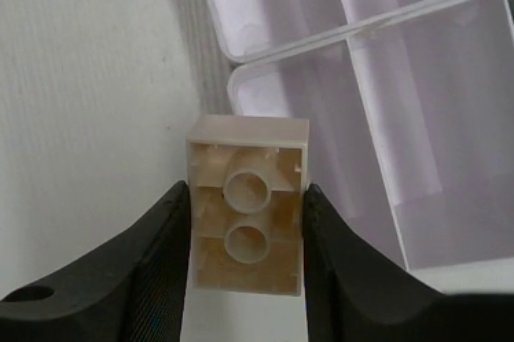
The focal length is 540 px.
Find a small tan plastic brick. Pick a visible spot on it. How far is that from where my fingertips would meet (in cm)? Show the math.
Where the fingertips would meet: at (248, 197), depth ≈ 14.9 cm
Small tan plastic brick: at (248, 162), depth ≈ 14.2 cm
Forward = object depth - fingertip depth = 14.2 - 14.9 = -0.7 cm
Right of the fingertips ≈ 0.0 cm
Down from the fingertips ≈ -1.0 cm
Total distance = √(forward² + right² + down²) = √((-0.7)² + 0.0² + (-1.0)²) = 1.2 cm
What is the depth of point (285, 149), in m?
0.141
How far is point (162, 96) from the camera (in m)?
0.287
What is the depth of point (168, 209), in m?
0.122
